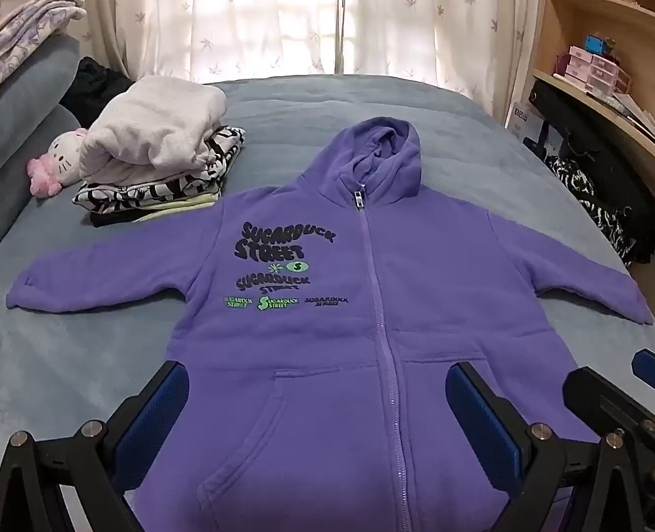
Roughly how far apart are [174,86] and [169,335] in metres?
0.50

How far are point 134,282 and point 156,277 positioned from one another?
0.04 m

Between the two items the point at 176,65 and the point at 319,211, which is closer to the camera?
the point at 319,211

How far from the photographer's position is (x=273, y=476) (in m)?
0.20

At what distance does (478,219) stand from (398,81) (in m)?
0.93

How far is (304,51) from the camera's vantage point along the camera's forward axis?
3.637 ft

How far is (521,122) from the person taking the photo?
3.738 feet

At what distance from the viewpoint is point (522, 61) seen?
97.1cm

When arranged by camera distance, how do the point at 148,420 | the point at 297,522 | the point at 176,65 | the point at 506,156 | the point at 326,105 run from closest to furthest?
the point at 148,420
the point at 297,522
the point at 506,156
the point at 326,105
the point at 176,65

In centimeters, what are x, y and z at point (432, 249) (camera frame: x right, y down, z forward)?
(15.3, -2.4, 42.9)

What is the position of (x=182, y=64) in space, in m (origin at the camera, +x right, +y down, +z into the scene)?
(-0.643, -0.926, 1.062)

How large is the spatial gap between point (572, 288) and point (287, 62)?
4.361 feet

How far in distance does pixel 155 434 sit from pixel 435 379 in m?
0.27

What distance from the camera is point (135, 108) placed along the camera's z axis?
1.355 feet

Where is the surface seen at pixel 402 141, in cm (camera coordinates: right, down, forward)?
(15.9, -26.2, 59.9)

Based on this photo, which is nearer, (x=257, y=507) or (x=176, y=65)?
(x=257, y=507)

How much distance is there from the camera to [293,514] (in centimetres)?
17.7

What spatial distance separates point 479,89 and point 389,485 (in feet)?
4.84

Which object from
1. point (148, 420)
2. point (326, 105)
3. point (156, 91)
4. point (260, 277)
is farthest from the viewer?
point (326, 105)

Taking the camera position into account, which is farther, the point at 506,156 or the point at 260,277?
the point at 506,156

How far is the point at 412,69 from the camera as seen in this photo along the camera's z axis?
1147mm

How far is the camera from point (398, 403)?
257 millimetres

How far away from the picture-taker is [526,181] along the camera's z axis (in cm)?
63.1
